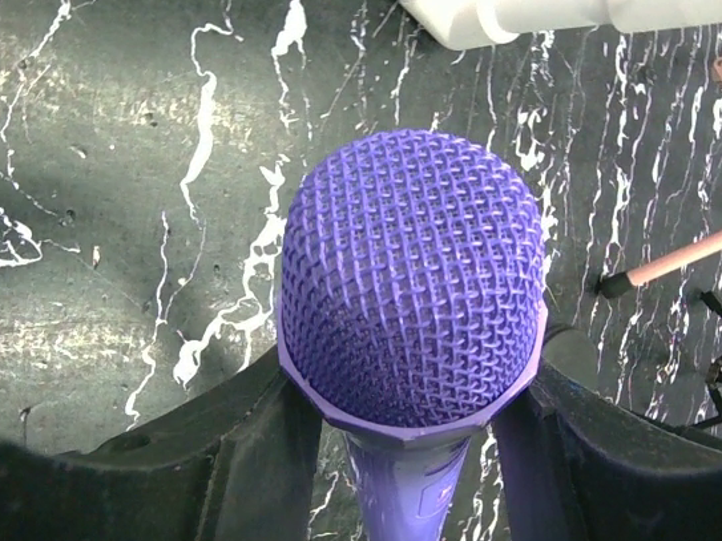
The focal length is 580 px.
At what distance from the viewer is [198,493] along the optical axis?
0.064 metres

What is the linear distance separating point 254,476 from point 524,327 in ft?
0.154

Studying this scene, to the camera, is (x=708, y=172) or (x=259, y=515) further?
(x=708, y=172)

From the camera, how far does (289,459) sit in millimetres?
105

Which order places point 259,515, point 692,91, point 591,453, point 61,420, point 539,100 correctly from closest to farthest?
point 591,453 < point 259,515 < point 61,420 < point 539,100 < point 692,91

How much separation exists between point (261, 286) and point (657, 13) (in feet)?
0.695

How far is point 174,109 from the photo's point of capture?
0.250 metres

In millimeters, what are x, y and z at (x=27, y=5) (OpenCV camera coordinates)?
(-118, -94, 214)

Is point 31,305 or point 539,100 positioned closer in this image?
point 31,305

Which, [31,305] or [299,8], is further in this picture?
[299,8]

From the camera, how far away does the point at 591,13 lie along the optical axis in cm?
23.9

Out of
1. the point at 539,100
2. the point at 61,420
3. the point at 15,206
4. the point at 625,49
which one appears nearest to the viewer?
the point at 15,206

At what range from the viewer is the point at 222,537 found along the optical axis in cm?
7.0

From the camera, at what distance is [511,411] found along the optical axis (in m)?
0.111

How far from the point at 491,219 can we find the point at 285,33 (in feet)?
0.717

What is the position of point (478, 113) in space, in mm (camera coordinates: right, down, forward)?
(73, -98, 352)

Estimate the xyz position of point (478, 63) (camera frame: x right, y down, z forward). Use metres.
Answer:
(0.072, -0.127, 0.344)

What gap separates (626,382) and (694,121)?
0.259 m

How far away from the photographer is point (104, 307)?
0.249 metres

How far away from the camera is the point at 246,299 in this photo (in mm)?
286

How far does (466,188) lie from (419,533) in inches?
4.54

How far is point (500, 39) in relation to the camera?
28.5 centimetres

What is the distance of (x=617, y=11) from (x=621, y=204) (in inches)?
10.85
